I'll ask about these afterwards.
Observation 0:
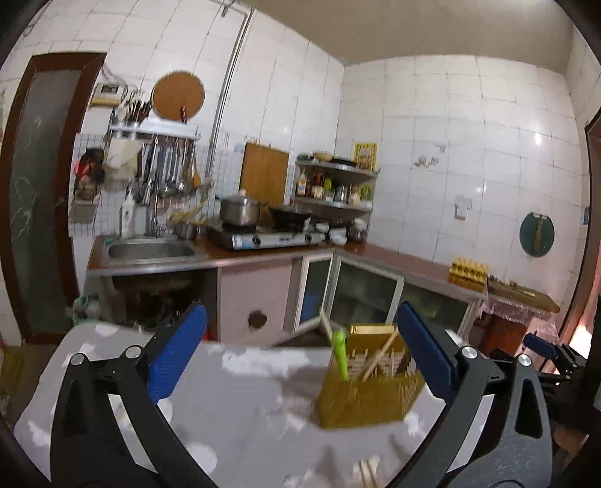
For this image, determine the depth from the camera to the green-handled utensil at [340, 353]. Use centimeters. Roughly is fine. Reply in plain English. Along the camera's viewing axis, the green-handled utensil at [340, 353] is 31 centimetres out.
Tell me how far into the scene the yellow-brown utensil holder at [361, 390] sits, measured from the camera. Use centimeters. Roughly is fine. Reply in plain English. Seen from the camera, the yellow-brown utensil holder at [361, 390] lies at a depth of 26 centimetres.
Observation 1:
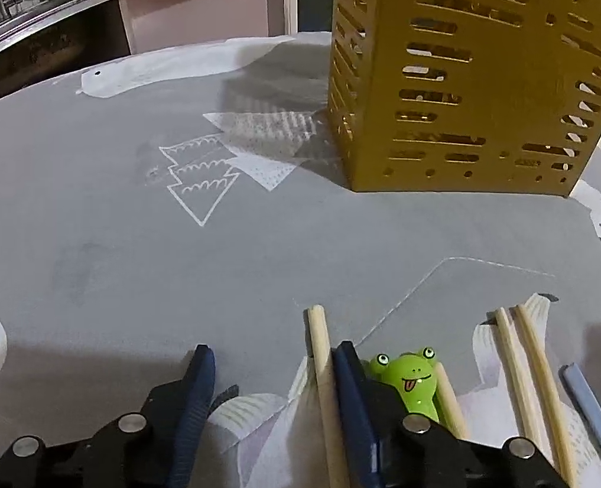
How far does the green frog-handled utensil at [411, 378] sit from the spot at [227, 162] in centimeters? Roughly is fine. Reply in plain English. distance from the spot at [227, 162] to the green frog-handled utensil at [411, 378] is roughly 14 centimetres
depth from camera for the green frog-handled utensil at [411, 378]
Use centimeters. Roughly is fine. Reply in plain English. The estimated depth of the green frog-handled utensil at [411, 378] from the camera is 10 centimetres.
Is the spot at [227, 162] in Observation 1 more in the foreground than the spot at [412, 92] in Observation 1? No.
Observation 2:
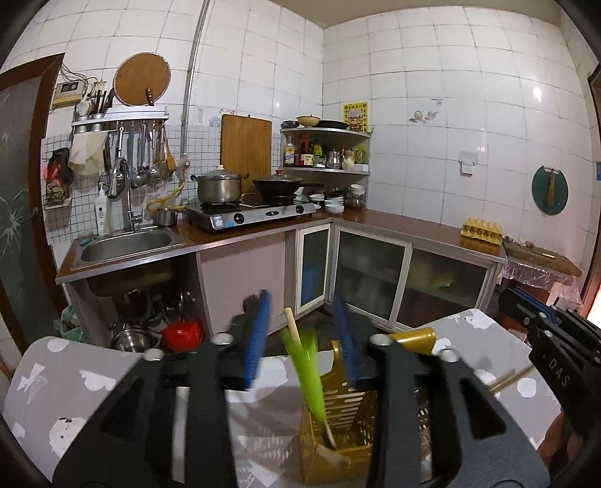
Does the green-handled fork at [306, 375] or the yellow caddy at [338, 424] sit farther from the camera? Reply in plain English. Checking the green-handled fork at [306, 375] against the yellow caddy at [338, 424], the farther from the camera turns out to be the yellow caddy.
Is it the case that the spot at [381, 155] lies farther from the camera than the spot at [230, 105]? Yes.
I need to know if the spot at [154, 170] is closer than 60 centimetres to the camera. No.
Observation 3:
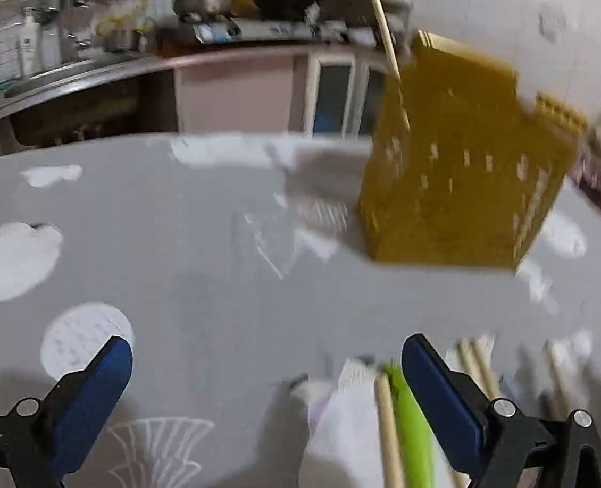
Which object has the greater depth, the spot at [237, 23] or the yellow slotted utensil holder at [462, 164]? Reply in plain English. Between the yellow slotted utensil holder at [462, 164] and the spot at [237, 23], the one that lies farther from the camera is the spot at [237, 23].
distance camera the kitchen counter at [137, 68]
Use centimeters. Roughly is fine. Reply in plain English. The estimated depth of the kitchen counter at [137, 68] from the camera is 74 centimetres.
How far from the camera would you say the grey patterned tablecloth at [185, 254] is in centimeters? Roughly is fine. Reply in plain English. The camera is separated from the grey patterned tablecloth at [185, 254] by 22 centimetres.
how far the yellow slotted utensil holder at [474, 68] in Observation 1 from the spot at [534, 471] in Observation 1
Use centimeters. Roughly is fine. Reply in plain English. The distance separating the yellow slotted utensil holder at [474, 68] in Observation 1 and the spot at [534, 471] in Observation 1 is roughly 14 centimetres.
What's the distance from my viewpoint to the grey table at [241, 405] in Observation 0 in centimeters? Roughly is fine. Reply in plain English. The z-distance from the camera to the grey table at [241, 405] in Observation 0 is 30 centimetres.
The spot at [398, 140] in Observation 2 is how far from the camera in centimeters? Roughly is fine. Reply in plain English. Seen from the camera, the spot at [398, 140] in Observation 2 lies at a depth of 163 centimetres.
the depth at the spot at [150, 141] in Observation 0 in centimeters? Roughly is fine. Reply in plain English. From where the picture was taken, the spot at [150, 141] in Observation 0 is about 105 centimetres away.
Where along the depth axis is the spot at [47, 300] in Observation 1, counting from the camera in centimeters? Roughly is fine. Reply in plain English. Along the camera's viewing axis, the spot at [47, 300] in Observation 1 is 13 centimetres out.
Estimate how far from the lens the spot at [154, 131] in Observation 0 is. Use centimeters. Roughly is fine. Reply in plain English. The estimated depth of the spot at [154, 131] in Observation 0 from the camera is 103 centimetres.
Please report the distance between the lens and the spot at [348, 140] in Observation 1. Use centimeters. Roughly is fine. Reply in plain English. From the lens, the spot at [348, 140] in Observation 1 is about 17 centimetres away.
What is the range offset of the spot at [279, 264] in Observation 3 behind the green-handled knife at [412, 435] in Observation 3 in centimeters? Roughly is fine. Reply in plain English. Seen from the camera, the spot at [279, 264] in Observation 3 lies further off than the green-handled knife at [412, 435] in Observation 3 by about 9 centimetres.
